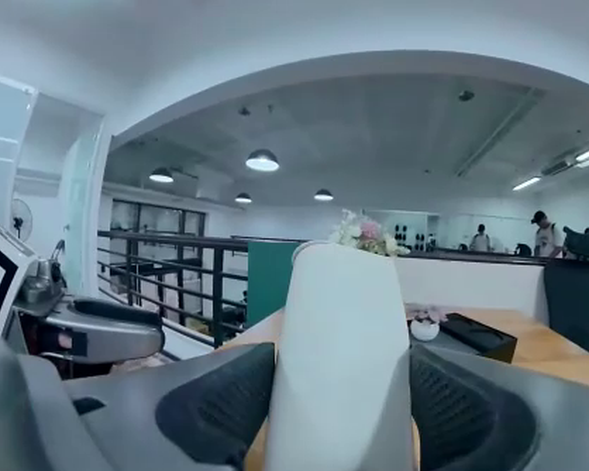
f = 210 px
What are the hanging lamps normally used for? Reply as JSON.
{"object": "hanging lamps", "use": "lighting a room"}

i need the depth for the spot at [447, 185]
In centimeters, please. Answer in JSON.
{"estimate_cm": 444.3}

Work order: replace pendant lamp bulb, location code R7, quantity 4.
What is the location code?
The location code is R7.

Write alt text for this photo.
A wide-angle view of a bright indoor space with a wooden table, flowers, dark railings and hanging lamps.

Estimate depth: the spot at [440, 129]. In centimeters, please. Answer in JSON.
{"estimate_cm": 317.0}

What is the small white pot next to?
The small white pot is next to a black box on the wooden table.

Which of the spot at [299, 381] and the spot at [343, 241] is the camera farther from? Answer in JSON.
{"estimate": "spot at [343, 241]"}

Can you tell me whether the point at pixel [340, 405] or the spot at [220, 83] is closer to the camera? Answer in JSON.
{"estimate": "point at pixel [340, 405]"}

